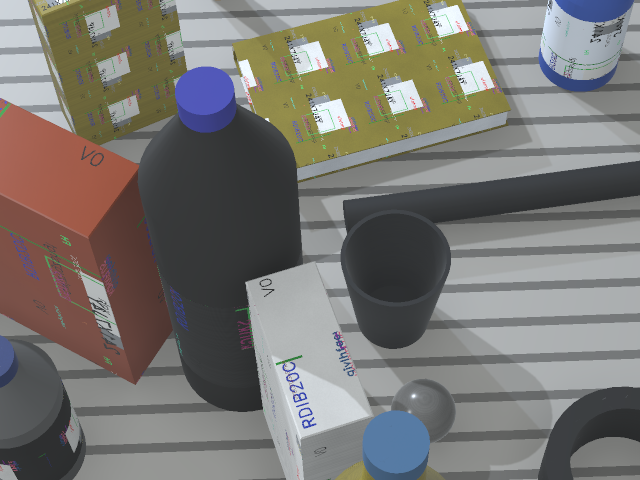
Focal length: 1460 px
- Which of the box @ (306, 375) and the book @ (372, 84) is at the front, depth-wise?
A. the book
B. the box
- B. the box
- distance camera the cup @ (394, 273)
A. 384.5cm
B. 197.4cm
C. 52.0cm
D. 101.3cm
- D. 101.3cm
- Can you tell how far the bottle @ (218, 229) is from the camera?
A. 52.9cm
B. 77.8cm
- B. 77.8cm
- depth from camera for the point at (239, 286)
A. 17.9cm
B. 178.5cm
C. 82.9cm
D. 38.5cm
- C. 82.9cm
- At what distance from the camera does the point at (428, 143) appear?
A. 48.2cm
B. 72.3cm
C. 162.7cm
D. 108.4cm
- D. 108.4cm
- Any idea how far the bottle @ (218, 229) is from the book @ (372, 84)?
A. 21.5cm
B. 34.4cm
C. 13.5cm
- B. 34.4cm
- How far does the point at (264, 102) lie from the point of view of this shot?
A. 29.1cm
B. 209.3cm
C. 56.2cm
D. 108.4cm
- D. 108.4cm
